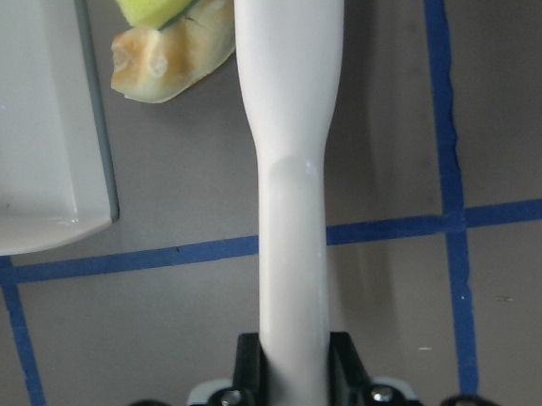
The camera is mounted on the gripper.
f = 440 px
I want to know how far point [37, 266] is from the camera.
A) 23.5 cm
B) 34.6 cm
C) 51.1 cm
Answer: A
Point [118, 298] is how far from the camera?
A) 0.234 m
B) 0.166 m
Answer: A
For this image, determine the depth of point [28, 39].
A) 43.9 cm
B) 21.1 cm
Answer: B
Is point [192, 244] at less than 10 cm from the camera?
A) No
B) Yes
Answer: A
